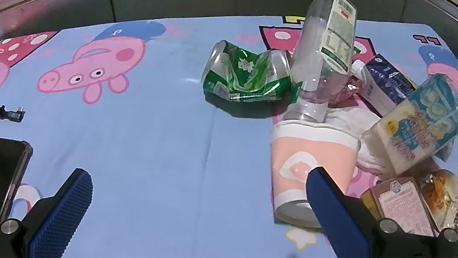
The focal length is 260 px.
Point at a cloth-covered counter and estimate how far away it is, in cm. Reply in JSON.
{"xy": [159, 143], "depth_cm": 27.1}
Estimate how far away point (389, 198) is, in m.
0.178
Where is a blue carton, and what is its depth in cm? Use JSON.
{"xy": [389, 83], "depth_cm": 24.6}
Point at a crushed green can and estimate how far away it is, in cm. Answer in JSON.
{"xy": [245, 75], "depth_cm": 31.1}
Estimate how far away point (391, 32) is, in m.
0.416
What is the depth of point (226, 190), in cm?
22.9
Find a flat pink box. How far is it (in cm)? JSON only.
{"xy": [408, 206], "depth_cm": 16.8}
